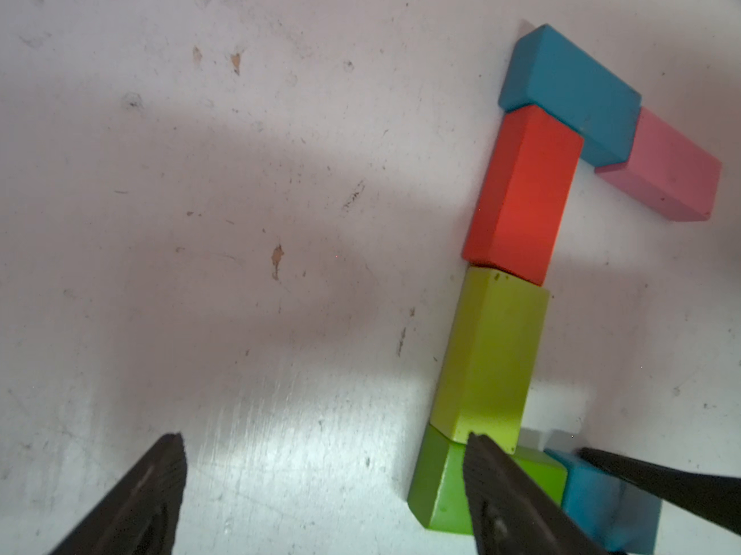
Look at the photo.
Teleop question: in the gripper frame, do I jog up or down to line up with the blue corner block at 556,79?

Up.

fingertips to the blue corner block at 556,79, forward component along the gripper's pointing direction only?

Roughly 97mm.

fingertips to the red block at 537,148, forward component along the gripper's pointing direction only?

Roughly 82mm.

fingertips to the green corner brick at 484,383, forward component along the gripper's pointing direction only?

Roughly 39mm.

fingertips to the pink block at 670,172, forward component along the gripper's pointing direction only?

Roughly 102mm.

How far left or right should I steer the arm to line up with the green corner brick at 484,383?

Right 59mm.

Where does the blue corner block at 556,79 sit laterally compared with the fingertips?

Right 92mm.

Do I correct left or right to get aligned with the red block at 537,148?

Right.

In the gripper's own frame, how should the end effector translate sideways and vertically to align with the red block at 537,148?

Right 82mm, up 52mm.

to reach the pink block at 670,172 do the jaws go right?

Yes.

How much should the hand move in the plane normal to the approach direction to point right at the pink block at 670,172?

Right 155mm, up 37mm.

